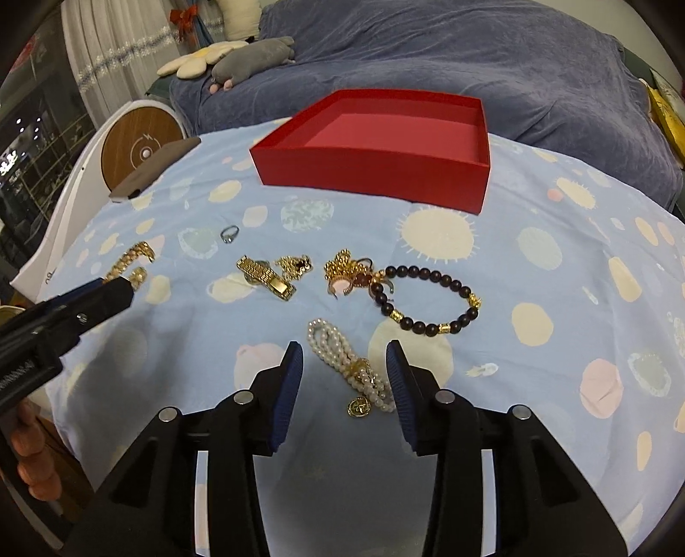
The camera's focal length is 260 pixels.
How far into the scene is the spot at <130, 333>, counting from the camera in millimeters?
185 mm

what is distance of the spot at <228, 114> to the camera
Use millimeters.
873 mm

Tell me the distance from the viewpoint to the spot at <207, 167>. Use millimeters.
355 mm

Report the depth value at the spot at <321, 405>. Use millimeters.
137 mm

I'm trying to figure out if the spot at <502, 300> or the spot at <482, 122> is closer to the camera. Which?
the spot at <502, 300>

